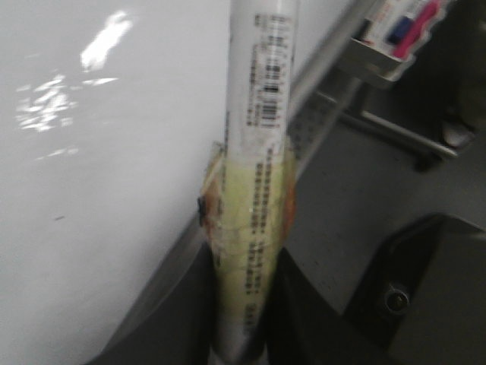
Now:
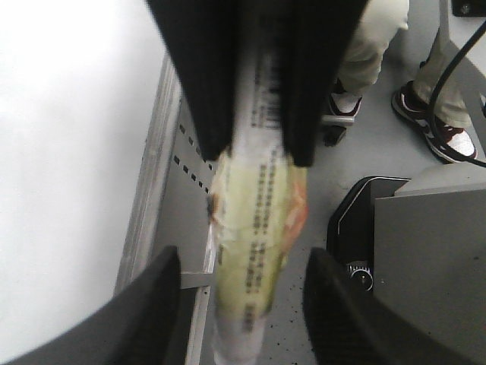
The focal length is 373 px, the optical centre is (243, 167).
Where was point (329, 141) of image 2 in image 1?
[419, 167]
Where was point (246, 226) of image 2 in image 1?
moved
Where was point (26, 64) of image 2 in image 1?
out of view
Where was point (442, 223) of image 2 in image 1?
out of view
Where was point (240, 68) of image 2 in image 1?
moved
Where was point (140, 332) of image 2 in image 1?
on the gripper
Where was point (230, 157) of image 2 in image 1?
moved
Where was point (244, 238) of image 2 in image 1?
moved
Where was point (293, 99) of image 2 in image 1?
moved
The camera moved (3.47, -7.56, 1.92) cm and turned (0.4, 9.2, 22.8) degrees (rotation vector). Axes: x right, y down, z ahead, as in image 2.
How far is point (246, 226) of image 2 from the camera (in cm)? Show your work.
In image 1: it moved, so can't triangulate
Depth by eye ≈ 9.2 cm
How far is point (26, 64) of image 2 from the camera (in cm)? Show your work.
In image 1: out of view, so can't triangulate
Depth by eye ≈ 21.5 cm
